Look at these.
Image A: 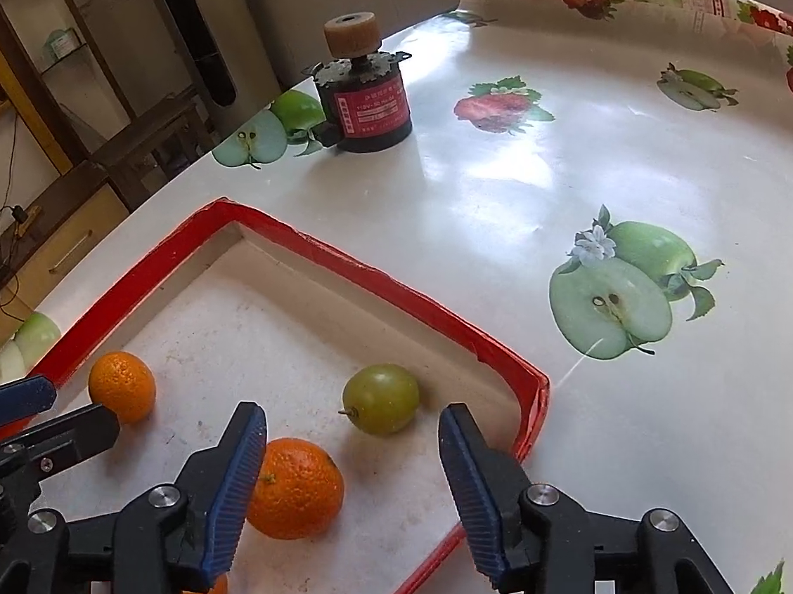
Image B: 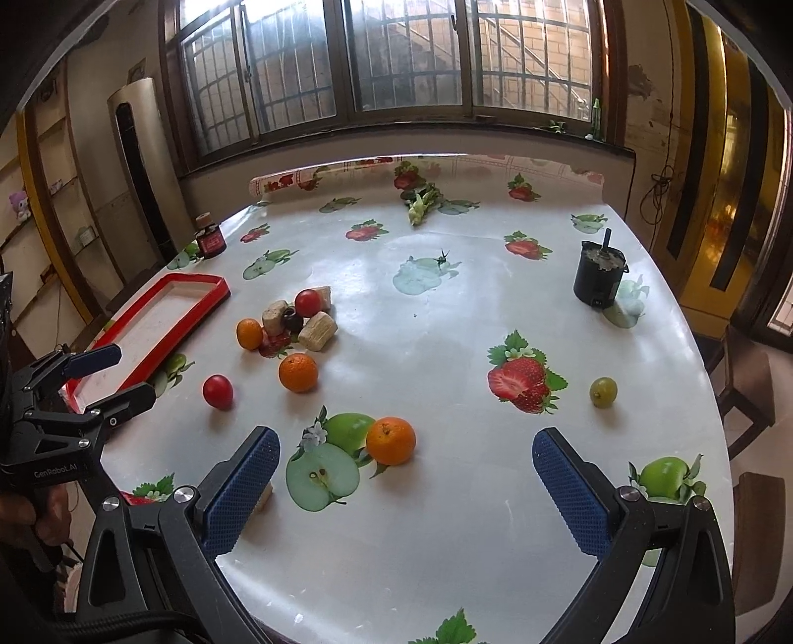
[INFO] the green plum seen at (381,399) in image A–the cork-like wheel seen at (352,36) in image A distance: 208 millimetres
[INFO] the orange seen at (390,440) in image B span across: 36 millimetres
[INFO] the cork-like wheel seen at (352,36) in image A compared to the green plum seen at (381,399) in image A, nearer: The green plum
